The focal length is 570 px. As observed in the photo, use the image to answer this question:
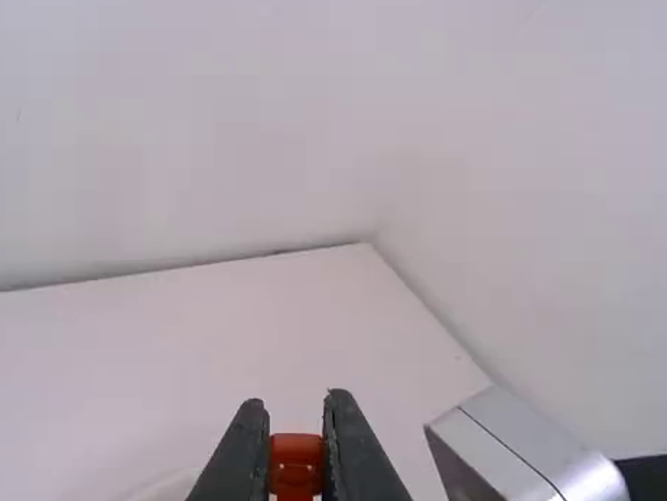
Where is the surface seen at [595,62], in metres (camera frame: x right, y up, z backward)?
(0.374, 0.269, -0.815)

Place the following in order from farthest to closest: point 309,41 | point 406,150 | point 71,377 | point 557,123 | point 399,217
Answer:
point 399,217 > point 406,150 > point 557,123 > point 309,41 > point 71,377

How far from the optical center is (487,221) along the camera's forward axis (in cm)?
93.6

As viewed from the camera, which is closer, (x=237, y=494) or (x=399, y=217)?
(x=237, y=494)

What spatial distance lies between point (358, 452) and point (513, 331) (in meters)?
0.909

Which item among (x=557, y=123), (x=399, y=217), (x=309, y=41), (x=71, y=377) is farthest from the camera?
(x=399, y=217)

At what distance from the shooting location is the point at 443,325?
999 mm

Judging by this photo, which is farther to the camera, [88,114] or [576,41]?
[576,41]

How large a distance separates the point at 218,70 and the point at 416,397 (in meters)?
0.514

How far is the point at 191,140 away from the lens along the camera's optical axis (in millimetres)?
586

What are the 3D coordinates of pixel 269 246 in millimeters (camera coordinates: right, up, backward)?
(-98, 7, -850)

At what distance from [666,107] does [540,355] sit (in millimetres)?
400

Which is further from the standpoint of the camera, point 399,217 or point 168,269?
point 399,217

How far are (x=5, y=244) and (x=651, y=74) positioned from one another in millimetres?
823

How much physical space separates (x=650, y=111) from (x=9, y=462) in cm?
84.8

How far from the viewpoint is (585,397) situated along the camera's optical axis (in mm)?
873

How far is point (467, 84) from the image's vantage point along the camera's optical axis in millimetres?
889

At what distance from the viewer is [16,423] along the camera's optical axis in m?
0.458

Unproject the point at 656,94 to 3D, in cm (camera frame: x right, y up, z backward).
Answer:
(43.4, 21.1, -77.5)

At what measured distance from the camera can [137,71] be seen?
1.568ft

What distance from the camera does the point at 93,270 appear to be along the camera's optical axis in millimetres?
631

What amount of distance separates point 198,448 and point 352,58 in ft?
1.508

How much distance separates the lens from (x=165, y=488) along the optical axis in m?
0.457
